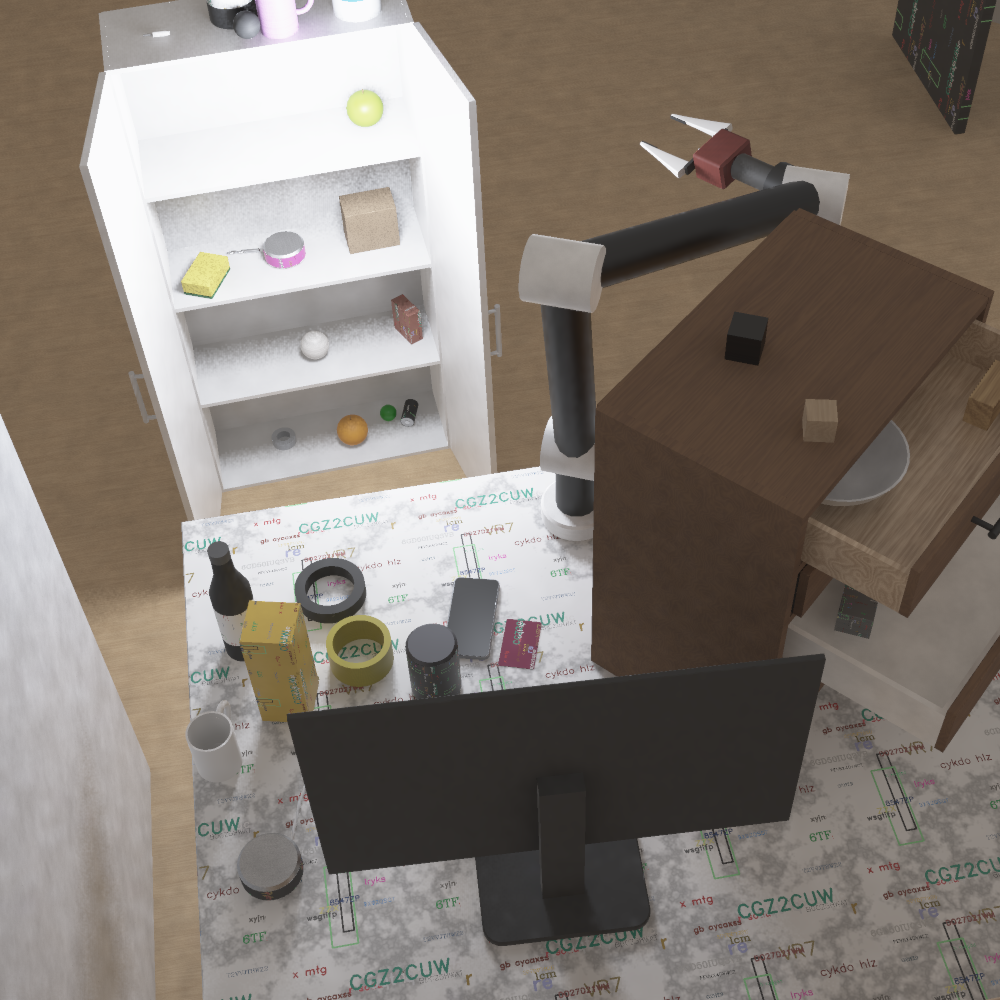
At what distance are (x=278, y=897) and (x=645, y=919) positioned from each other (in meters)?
0.483

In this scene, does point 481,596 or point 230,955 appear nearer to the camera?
point 230,955

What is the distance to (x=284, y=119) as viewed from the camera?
9.610ft

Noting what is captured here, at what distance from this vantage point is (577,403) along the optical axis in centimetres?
210.0

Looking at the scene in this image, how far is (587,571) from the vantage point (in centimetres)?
230.7

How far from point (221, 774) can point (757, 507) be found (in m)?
0.862

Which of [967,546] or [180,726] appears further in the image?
[180,726]

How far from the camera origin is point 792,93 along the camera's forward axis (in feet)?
14.267

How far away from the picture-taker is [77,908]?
7.132ft

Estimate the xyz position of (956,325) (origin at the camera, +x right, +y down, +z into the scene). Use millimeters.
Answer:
(573, -219, 1864)

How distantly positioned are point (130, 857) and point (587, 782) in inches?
45.87

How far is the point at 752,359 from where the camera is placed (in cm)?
182.5

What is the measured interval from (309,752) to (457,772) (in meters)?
0.181

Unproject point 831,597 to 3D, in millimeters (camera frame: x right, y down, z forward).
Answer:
(442, 130, 1979)

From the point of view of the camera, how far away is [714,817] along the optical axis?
6.182 ft

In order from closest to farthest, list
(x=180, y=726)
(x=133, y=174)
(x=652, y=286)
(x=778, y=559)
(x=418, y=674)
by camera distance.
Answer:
1. (x=778, y=559)
2. (x=418, y=674)
3. (x=133, y=174)
4. (x=180, y=726)
5. (x=652, y=286)

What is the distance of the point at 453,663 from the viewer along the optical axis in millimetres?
2099
